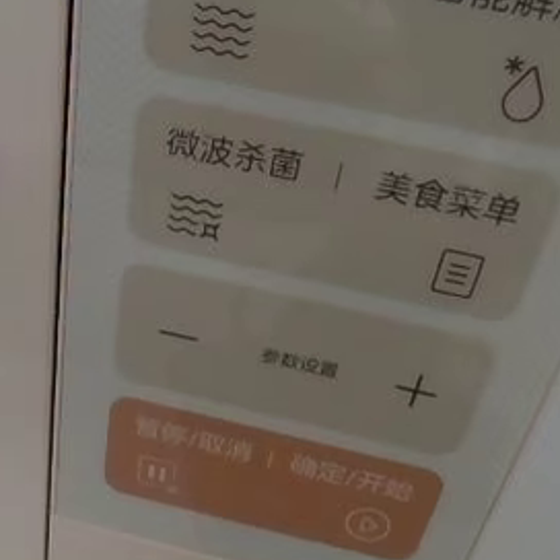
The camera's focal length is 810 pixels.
[request] The orange key — real length? Measure in inches. Number only.
[reply] 2
